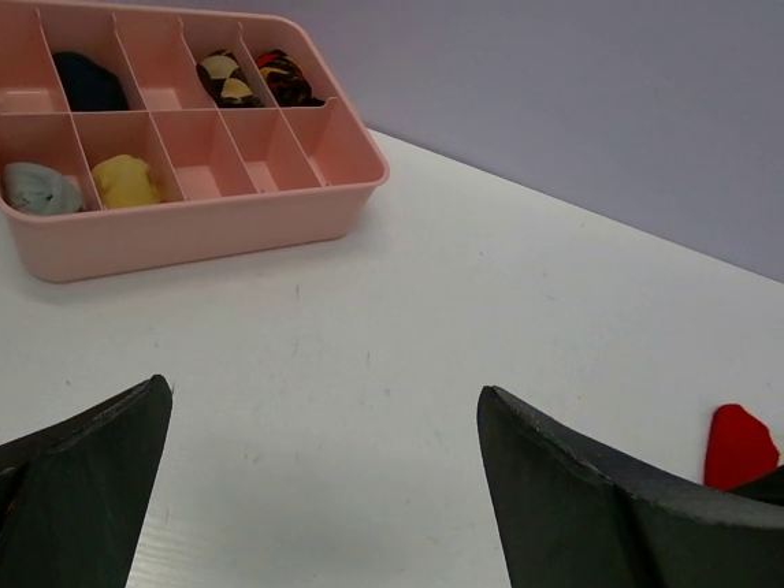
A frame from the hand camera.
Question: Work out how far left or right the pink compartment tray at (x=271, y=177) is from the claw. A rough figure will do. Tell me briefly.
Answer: Looks like 7 cm left.

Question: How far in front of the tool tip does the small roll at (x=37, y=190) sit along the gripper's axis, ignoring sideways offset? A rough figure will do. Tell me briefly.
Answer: Still 25 cm.

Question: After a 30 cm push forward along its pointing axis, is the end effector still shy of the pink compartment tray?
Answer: yes

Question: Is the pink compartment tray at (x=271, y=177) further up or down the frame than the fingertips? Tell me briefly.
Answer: In the frame, the pink compartment tray at (x=271, y=177) appears further up.

